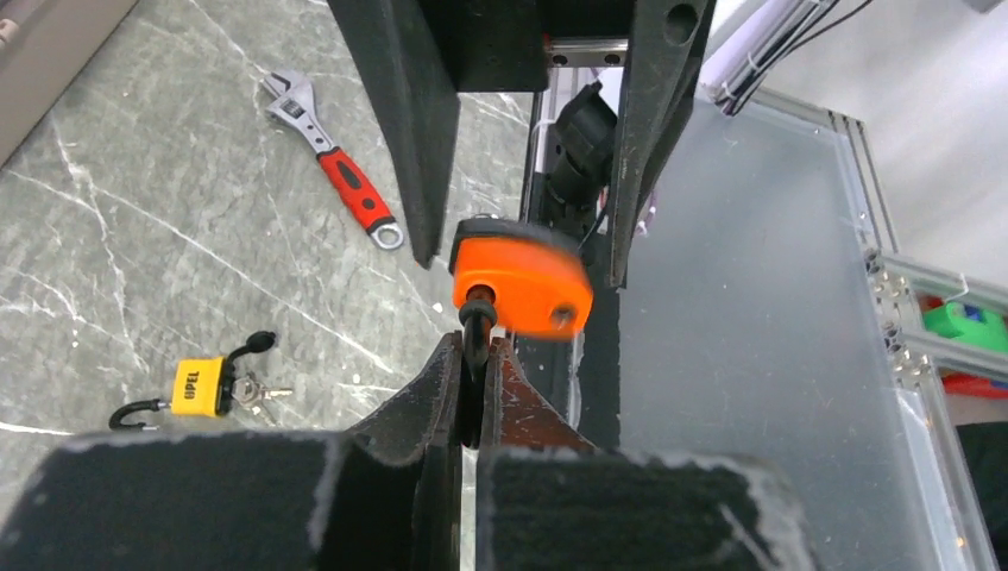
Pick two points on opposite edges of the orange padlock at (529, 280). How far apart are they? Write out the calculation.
Physical span ≈ 4.5 cm
Edge pixels: (450, 264), (592, 293)
Span in the image = sqrt((592 - 450)^2 + (293 - 264)^2) = 145 px
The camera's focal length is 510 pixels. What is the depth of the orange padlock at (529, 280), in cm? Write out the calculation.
Depth = focal length * physical span / span in the image = 510 * 4.5 / 145 = 15.8 cm
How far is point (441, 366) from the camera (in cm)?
11.4
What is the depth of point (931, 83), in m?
0.879
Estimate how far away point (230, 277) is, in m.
0.476
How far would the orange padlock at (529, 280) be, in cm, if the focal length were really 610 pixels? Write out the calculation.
Depth = focal length * physical span / span in the image = 610 * 4.5 / 145 = 18.9 cm
